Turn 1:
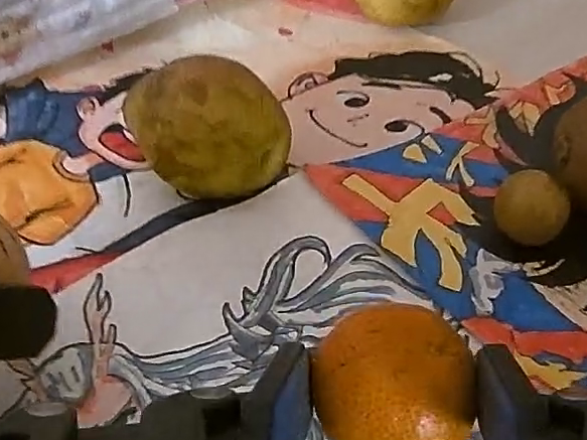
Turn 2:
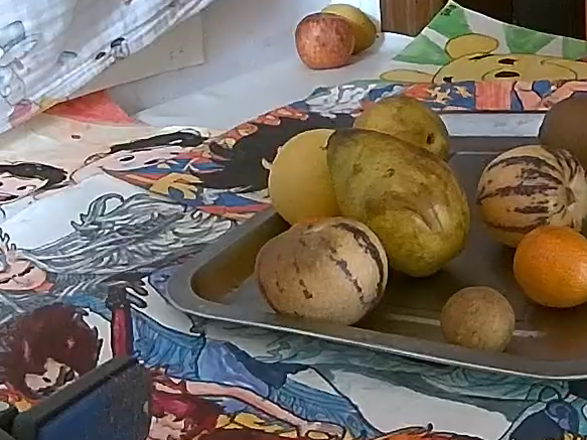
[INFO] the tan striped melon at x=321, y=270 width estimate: 51 mm
